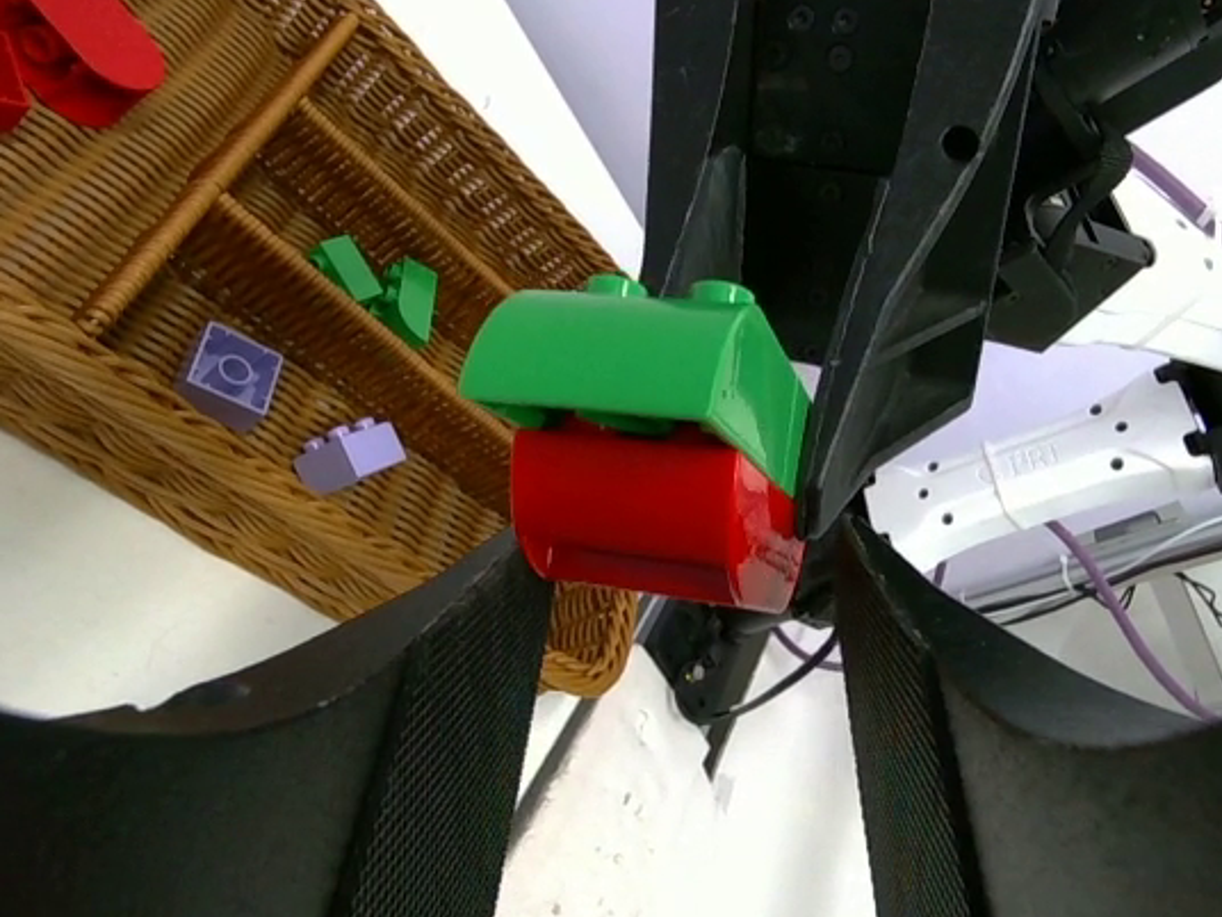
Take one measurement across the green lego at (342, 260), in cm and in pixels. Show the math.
Actual size ≈ 3.3 cm
Edges: (324, 242), (377, 295)
Size in the image = √((377 − 324)² + (295 − 242)²) = 75 px
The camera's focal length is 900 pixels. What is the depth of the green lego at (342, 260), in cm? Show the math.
Distance from the camera = focal length × actual size / size in the image = 900 × 3.3 / 75 = 39.6 cm
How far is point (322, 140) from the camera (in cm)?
42.2
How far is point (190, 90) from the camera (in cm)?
41.9
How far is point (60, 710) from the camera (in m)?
0.288
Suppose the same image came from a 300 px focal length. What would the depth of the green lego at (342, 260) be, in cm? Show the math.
Distance from the camera = focal length × actual size / size in the image = 300 × 3.3 / 75 = 13.2 cm
